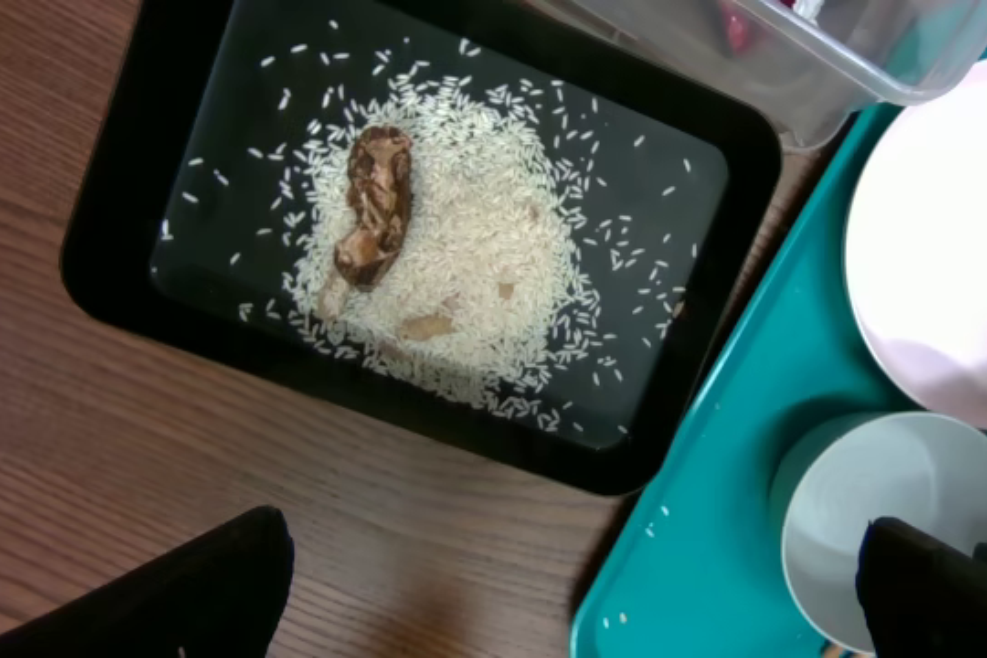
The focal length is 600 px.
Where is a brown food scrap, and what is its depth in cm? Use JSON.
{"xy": [371, 201], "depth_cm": 26.1}
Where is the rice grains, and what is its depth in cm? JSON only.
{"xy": [494, 275], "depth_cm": 28.8}
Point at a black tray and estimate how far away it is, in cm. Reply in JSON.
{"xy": [117, 201], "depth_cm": 25.6}
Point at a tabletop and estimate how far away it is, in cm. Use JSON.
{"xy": [101, 494], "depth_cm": 29.4}
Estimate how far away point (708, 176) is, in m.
0.296
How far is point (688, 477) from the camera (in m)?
0.314
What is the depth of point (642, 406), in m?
0.307
